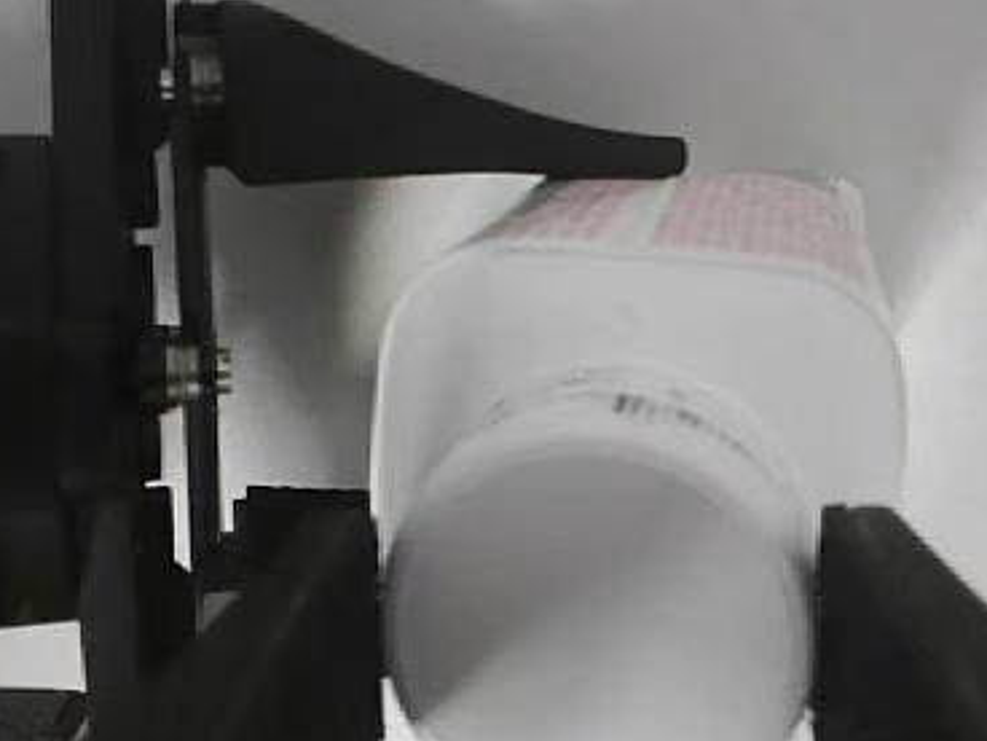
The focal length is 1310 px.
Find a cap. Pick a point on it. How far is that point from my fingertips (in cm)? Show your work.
Where the fingertips would meet: at (605, 608), depth: about 12.1 cm
Cap: at (596, 640), depth: about 11.4 cm
Forward = object depth - fingertip depth = 11.4 - 12.1 = -0.7 cm
Right of the fingertips: about -0.1 cm
Down from the fingertips: about 0.1 cm
Distance = sqrt(forward^2 + right^2 + down^2) = sqrt((-0.7)^2 + (-0.1)^2 + 0.1^2) = 0.7 cm
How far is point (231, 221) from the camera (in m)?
0.242
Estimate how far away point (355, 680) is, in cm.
10.7
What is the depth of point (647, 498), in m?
0.113
